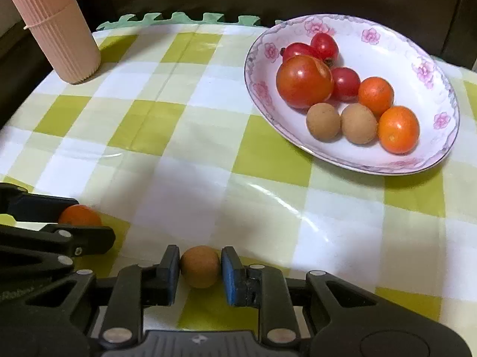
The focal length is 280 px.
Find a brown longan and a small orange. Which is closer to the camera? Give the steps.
Brown longan: at (199, 266), depth: about 13.5 cm
Small orange: at (79, 215), depth: about 17.1 cm
Compare the depths: 13.5 < 17.1
Closer: brown longan
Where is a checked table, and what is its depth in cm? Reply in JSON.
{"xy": [196, 160], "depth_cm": 21.1}
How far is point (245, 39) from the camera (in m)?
0.272
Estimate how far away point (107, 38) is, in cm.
33.4
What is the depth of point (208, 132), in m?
0.222
